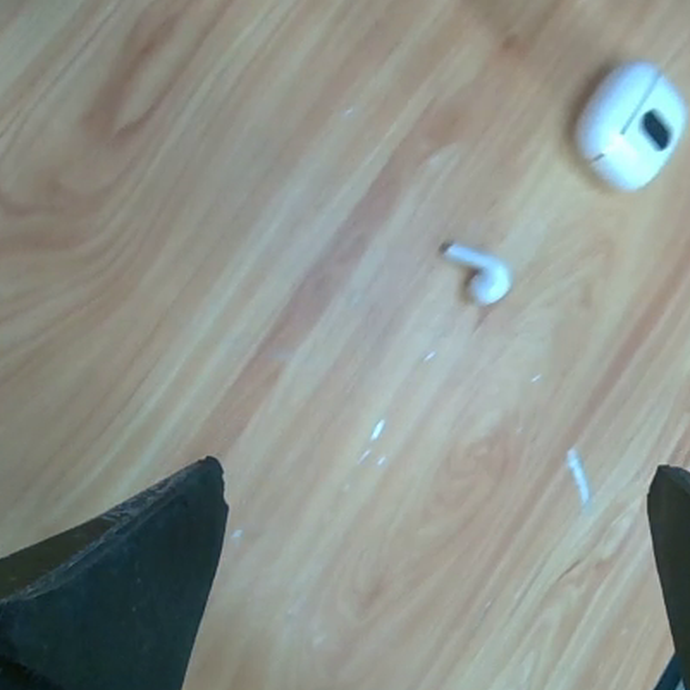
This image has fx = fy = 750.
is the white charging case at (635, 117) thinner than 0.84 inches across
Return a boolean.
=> False
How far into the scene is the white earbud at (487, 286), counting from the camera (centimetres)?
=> 31.5 centimetres
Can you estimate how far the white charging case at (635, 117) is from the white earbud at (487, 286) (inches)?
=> 3.9 inches
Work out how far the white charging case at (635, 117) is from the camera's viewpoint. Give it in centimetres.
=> 32.4 centimetres
